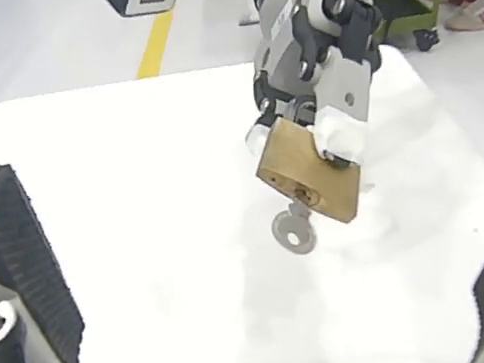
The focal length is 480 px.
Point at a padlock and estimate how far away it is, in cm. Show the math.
Pixel: (310, 172)
Edge pixels: (266, 146), (358, 196)
Size in pixels = √((358 - 266)² + (196 - 146)²) = 105 px
Actual size ≈ 4.5 cm
Depth = focal length × actual size / size in pixels = 480 × 4.5 / 105 = 20.6 cm
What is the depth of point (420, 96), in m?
0.58
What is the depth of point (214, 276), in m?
0.40
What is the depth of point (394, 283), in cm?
37.6
